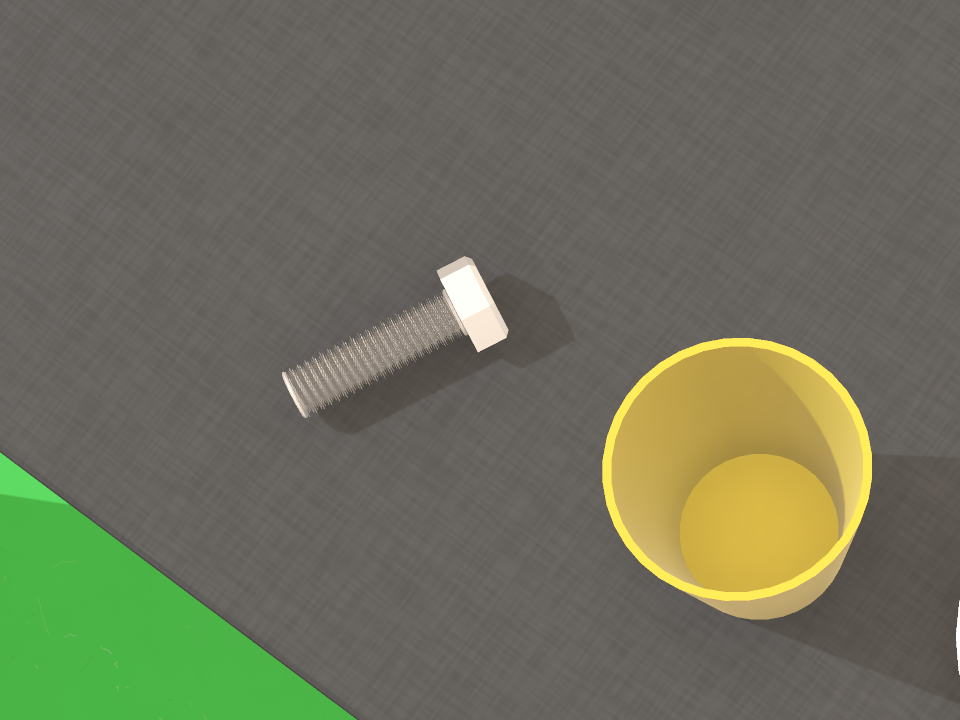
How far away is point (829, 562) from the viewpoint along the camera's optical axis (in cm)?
122.9

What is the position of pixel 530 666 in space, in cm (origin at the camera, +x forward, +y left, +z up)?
(134.2, -1.9, -11.3)

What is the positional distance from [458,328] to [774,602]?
17.8 centimetres

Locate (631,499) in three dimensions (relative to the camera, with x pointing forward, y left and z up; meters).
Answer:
(1.273, -0.053, -0.049)

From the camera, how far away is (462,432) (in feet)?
4.492

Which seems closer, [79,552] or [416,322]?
[416,322]

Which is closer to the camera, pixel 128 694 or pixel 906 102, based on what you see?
pixel 906 102

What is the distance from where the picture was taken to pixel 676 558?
132.3 centimetres

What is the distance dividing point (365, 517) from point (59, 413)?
0.417ft

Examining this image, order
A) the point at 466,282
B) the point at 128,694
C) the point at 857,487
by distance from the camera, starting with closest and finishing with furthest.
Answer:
the point at 857,487 < the point at 466,282 < the point at 128,694

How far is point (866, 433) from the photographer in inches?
48.76

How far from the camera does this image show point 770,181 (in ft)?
4.516

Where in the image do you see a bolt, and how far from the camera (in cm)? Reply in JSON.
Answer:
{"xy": [403, 339], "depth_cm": 135.8}

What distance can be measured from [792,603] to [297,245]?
24.7 centimetres

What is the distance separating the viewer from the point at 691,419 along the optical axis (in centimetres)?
130.1

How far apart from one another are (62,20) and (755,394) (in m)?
0.332

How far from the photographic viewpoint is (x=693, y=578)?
1.332m

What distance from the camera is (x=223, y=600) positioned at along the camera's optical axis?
1.366 metres
